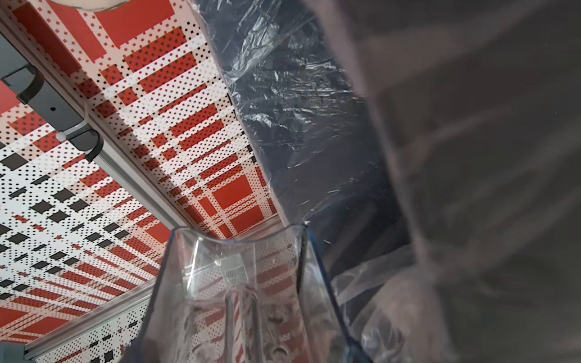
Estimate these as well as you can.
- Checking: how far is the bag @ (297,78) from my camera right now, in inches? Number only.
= 9.4
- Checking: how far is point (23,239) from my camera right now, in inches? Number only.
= 15.9
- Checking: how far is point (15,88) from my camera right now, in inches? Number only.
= 9.3
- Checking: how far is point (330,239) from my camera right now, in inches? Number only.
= 8.7
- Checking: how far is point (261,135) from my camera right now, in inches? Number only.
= 9.8
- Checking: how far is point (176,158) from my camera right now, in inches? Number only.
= 17.9
